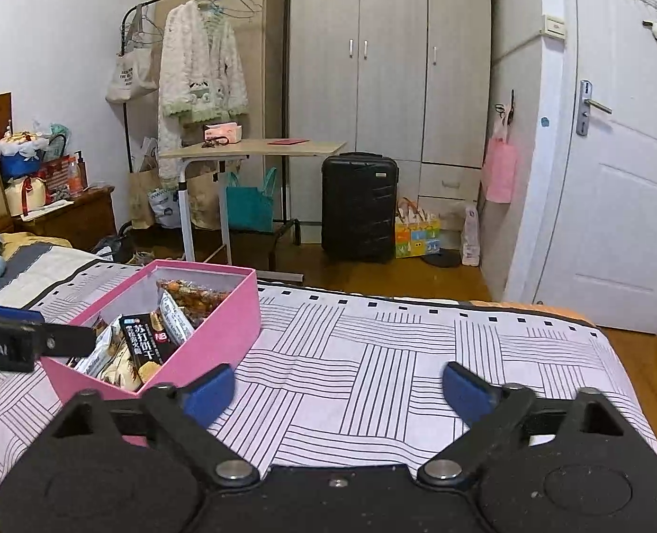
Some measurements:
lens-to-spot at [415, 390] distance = 430mm
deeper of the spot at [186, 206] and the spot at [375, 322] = the spot at [186, 206]
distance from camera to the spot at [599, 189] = 1046mm
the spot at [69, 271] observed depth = 761mm
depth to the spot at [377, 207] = 1671mm
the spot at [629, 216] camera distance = 1034mm
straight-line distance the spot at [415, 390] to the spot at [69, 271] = 886mm
